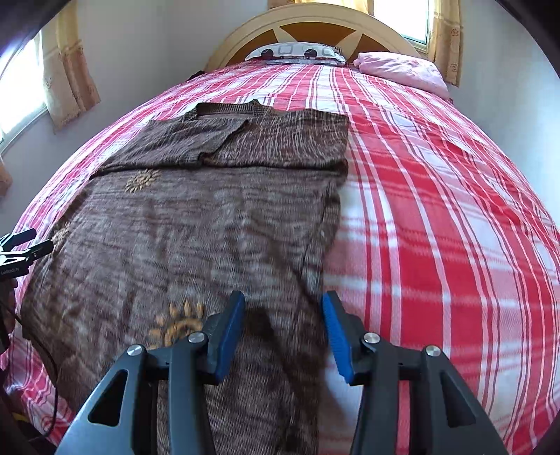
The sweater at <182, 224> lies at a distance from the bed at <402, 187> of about 22 cm.
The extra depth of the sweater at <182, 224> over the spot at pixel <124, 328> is 6 cm.
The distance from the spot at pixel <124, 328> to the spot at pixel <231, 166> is 20 cm.
